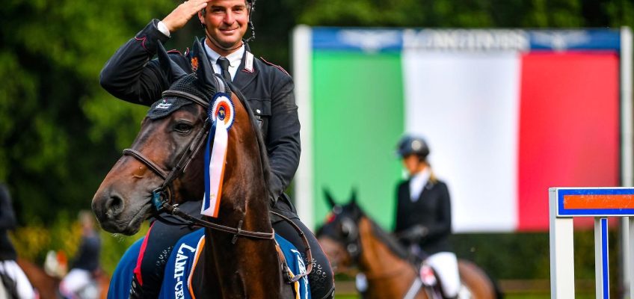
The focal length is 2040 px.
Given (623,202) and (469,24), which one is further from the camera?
(469,24)

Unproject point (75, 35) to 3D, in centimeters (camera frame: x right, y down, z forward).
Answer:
(-563, -266, 4759)

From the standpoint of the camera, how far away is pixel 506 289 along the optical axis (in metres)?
54.8

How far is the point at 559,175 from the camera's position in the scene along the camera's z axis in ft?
104

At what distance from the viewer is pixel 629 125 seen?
31656mm

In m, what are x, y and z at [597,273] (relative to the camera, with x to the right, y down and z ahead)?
(1.43, 0.63, 10.39)

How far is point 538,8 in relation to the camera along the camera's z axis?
5744cm

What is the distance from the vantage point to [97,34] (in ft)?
154

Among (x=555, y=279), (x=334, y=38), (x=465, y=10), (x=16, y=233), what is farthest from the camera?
(x=465, y=10)

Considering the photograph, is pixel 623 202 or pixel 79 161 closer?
pixel 623 202

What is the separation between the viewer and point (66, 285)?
3575cm

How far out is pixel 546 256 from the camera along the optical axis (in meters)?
61.4

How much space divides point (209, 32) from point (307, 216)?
59.1 feet

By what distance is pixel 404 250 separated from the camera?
22266 millimetres

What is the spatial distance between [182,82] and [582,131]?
77.3 ft

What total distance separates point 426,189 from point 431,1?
36.5m

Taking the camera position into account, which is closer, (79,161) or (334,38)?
(334,38)

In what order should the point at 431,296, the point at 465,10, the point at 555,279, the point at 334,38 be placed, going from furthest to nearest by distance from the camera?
the point at 465,10 > the point at 334,38 > the point at 431,296 > the point at 555,279

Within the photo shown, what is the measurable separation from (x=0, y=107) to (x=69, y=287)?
11.5 metres

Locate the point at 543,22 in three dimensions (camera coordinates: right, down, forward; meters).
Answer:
(6.28, -3.54, 56.62)

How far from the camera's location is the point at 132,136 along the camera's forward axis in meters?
47.9

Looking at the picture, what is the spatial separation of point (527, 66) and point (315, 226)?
4900 millimetres

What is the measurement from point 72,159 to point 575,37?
928 inches
